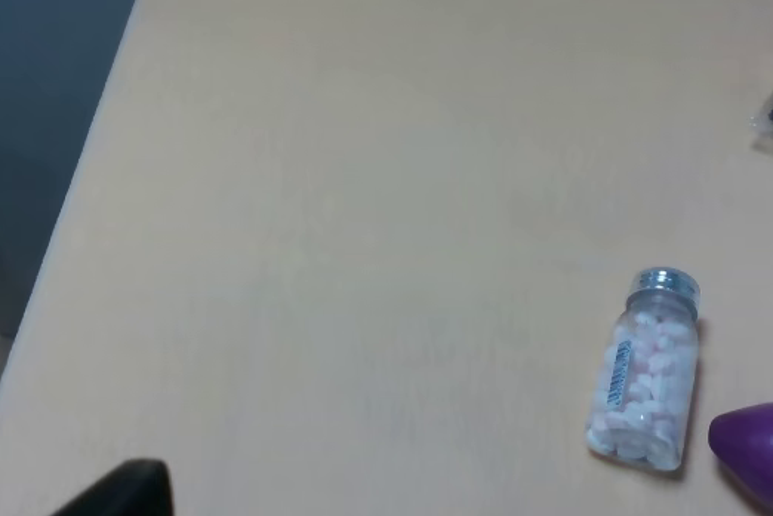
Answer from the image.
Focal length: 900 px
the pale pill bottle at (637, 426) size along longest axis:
9.0 cm.
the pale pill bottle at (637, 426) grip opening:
3.9 cm.
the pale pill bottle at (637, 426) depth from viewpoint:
37.9 cm.
